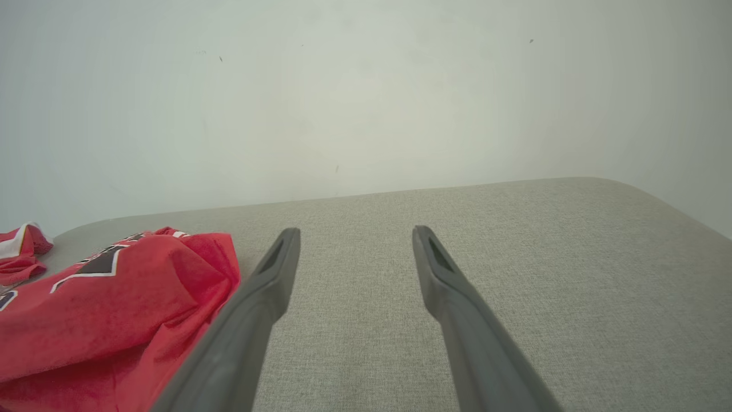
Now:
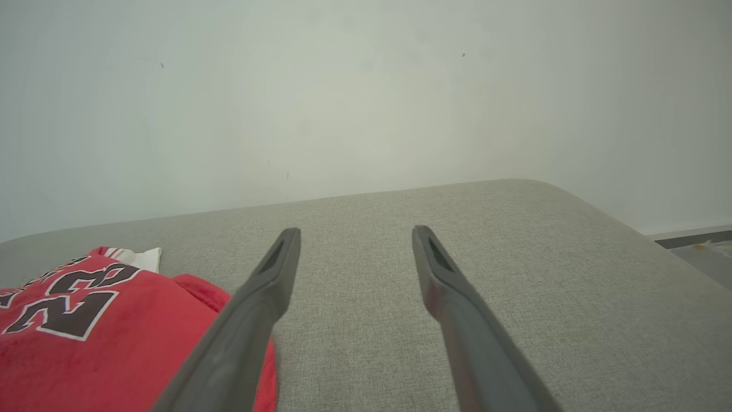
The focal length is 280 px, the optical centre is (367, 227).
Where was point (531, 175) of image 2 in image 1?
[600, 173]
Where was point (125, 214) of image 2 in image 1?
[185, 204]
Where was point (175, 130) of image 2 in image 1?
[233, 123]
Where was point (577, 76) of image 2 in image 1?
[661, 64]
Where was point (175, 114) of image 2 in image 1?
[234, 108]
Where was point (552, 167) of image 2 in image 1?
[625, 165]
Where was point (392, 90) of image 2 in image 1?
[451, 81]
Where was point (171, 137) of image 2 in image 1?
[229, 131]
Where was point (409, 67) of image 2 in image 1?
[471, 55]
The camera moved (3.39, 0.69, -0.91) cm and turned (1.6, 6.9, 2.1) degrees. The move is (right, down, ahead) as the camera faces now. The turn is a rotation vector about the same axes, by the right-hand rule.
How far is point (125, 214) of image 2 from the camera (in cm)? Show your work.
Match in image 1: (185, 204)
Lens distortion: small
Corrected for the turn = (185, 204) rotated by (-1.6, -6.9, -2.1) degrees = (132, 218)
Shift in x = 132 − 125 = 7 px, too small to triangulate
Depth ≈ 62.8 cm
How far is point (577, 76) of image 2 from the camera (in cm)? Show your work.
Match in image 1: (661, 64)
Lens distortion: too large to triangulate
Depth ≈ 54.1 cm
